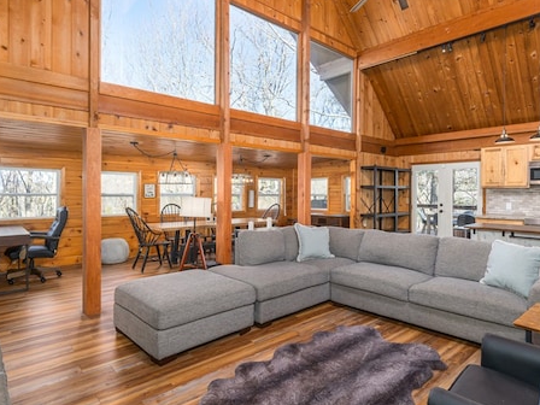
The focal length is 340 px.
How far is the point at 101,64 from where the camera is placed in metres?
4.18

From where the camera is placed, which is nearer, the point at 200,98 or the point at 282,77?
the point at 200,98

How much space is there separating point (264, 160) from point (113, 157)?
11.3 feet

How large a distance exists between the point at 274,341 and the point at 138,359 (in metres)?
1.19

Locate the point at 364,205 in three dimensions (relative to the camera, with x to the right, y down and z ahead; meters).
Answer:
(2.19, 0.06, 7.68)

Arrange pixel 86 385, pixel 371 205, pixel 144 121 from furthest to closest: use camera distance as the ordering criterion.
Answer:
pixel 371 205, pixel 144 121, pixel 86 385

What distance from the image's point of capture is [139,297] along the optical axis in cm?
315

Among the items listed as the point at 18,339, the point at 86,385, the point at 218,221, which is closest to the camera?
the point at 86,385

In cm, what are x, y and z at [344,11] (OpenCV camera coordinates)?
(156, -399, 679)

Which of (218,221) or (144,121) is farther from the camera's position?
(218,221)

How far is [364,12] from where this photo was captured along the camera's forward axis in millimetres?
6540

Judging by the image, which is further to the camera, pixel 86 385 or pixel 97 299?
pixel 97 299

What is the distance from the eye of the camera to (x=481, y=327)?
9.96 ft

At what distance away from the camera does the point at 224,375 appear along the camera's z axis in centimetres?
273

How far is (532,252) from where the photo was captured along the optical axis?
2.99 m

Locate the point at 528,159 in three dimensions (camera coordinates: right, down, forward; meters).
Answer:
(5.05, -0.84, 6.25)

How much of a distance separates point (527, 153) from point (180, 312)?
6.93 meters

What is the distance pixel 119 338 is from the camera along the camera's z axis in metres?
3.49

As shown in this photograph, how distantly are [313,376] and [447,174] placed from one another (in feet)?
21.8

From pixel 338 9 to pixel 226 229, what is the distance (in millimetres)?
5129

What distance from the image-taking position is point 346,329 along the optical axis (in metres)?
3.50

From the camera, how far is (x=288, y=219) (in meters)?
10.5

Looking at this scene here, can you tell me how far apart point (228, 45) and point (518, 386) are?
5147 mm
